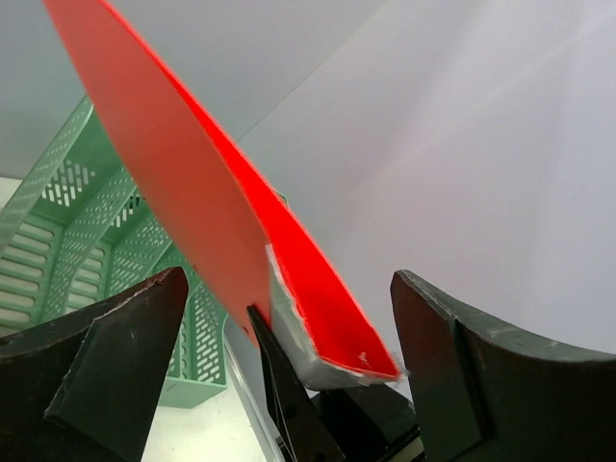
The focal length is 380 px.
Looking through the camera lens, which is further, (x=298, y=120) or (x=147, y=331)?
(x=298, y=120)

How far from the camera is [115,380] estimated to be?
0.10 metres

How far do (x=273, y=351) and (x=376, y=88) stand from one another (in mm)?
548

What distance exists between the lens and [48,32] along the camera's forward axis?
44.7 cm

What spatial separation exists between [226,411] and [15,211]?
1.451 feet

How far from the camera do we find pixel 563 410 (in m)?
0.05

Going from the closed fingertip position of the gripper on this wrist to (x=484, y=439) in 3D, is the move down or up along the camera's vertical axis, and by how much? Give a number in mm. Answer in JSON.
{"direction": "down", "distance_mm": 24}

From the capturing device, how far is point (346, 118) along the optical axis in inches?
26.49

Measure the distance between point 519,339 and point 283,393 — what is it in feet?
0.51

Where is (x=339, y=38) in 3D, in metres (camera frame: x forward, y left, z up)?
(0.665, -0.068, 0.348)

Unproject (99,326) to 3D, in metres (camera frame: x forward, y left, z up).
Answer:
(0.088, 0.047, -0.022)

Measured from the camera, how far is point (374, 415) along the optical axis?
18.2 centimetres

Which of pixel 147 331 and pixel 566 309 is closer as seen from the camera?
pixel 147 331

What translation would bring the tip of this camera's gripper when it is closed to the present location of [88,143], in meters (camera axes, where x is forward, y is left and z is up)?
(0.341, 0.273, 0.135)

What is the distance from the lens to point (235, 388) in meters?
0.69

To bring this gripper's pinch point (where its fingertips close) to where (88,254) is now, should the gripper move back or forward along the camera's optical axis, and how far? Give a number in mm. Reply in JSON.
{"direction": "forward", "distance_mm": 322}

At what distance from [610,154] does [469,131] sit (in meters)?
0.17

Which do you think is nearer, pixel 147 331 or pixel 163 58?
pixel 147 331

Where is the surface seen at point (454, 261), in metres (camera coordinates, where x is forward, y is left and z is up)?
(0.575, -0.235, -0.041)

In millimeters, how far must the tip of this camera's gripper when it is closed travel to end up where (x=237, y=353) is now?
663

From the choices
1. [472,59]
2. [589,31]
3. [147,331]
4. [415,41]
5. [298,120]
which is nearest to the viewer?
[147,331]

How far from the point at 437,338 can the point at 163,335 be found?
87 millimetres

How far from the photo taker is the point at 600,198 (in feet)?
1.57

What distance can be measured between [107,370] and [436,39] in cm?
66.1

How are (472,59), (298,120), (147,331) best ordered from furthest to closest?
(298,120) > (472,59) > (147,331)

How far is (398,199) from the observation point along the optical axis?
62.3 centimetres

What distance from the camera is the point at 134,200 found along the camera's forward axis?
58.3cm
